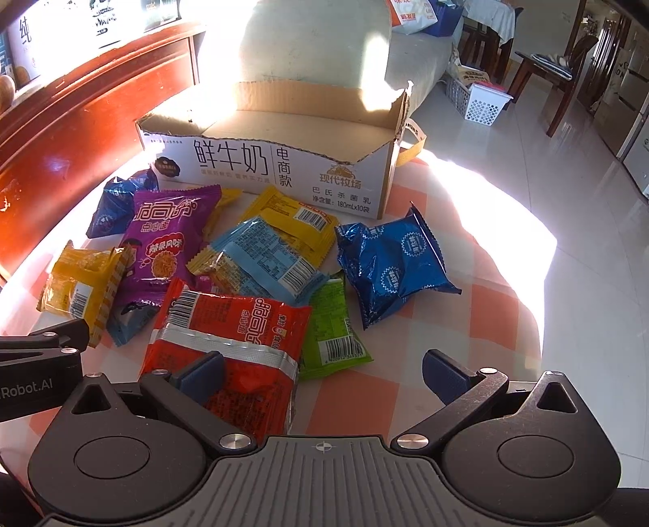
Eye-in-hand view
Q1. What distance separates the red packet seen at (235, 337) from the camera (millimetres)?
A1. 158

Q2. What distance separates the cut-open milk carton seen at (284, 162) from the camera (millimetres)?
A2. 254

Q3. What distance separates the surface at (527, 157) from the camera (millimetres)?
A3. 1085

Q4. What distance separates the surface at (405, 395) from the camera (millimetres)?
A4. 205

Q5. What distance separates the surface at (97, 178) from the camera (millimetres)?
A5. 318

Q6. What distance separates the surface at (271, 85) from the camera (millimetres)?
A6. 371

